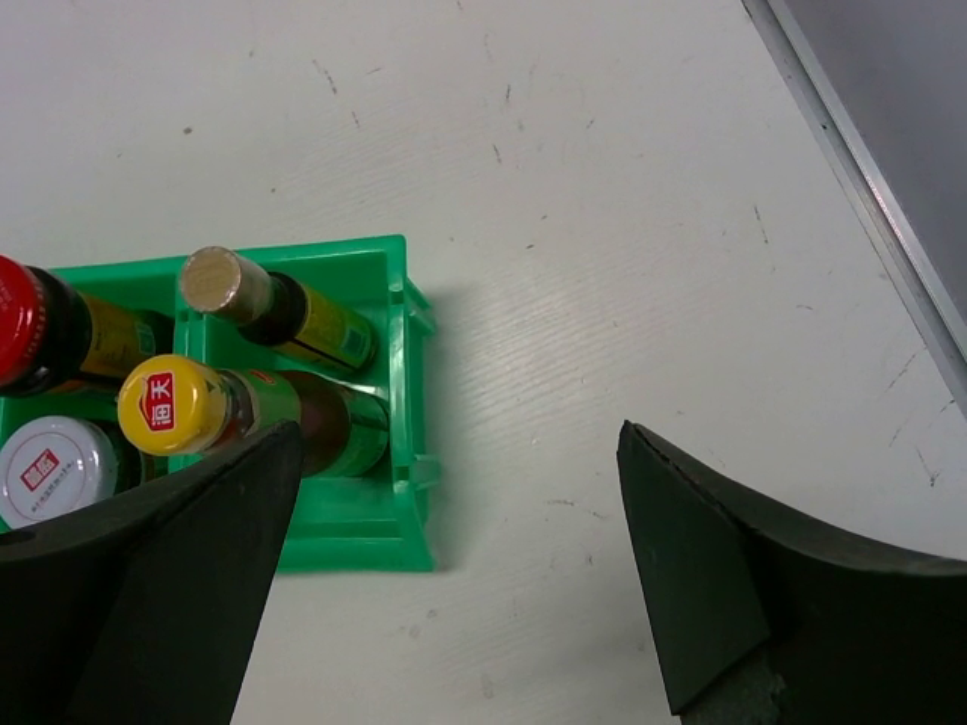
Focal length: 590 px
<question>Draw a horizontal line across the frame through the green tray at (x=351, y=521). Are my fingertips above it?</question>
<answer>Yes</answer>
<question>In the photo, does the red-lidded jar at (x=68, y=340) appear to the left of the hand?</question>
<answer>Yes</answer>
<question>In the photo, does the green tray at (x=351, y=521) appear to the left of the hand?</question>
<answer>Yes</answer>
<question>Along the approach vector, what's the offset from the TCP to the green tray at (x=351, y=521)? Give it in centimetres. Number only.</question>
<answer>7.7</answer>
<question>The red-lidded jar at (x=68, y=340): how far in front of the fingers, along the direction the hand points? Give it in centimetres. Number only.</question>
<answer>11.0</answer>
